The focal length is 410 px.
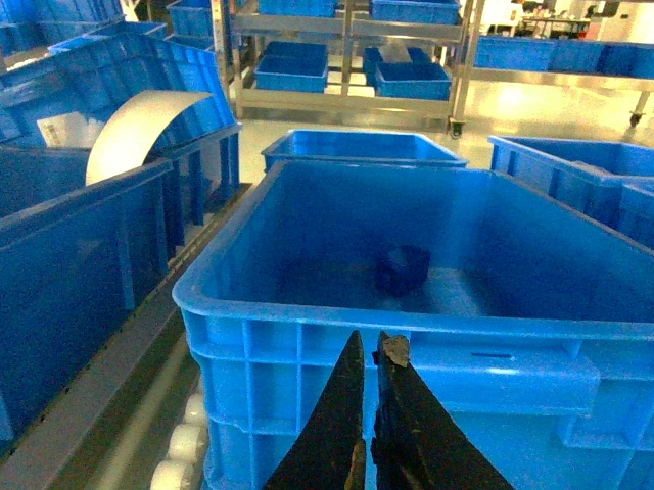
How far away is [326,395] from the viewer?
0.077 m

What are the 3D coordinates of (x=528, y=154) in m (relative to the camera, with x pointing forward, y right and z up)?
(0.777, 0.361, 0.190)

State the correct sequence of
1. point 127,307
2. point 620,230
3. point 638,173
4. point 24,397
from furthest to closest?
1. point 638,173
2. point 620,230
3. point 127,307
4. point 24,397

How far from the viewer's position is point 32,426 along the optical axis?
324 mm

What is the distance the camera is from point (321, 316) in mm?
190

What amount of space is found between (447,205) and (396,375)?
0.538m

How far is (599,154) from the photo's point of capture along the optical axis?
0.943 m

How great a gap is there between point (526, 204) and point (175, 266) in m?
0.475

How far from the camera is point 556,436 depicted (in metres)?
0.226

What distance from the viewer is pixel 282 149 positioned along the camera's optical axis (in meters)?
0.770

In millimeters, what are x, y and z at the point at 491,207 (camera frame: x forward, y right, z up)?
(568, 212, 65)

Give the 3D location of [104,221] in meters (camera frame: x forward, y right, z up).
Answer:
(0.402, -0.227, 0.033)

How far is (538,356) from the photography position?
19.7cm

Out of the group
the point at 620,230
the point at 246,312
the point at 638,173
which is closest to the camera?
the point at 246,312

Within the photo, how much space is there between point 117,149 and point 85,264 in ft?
0.616

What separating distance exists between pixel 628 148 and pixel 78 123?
3.572ft

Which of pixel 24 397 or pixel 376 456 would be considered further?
pixel 24 397

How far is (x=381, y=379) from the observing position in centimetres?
9.0

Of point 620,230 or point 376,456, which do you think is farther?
point 620,230

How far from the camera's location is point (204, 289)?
0.720 feet

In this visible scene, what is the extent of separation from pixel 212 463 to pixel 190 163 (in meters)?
0.531

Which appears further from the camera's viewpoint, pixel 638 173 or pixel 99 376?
pixel 638 173

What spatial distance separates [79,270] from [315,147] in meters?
0.680
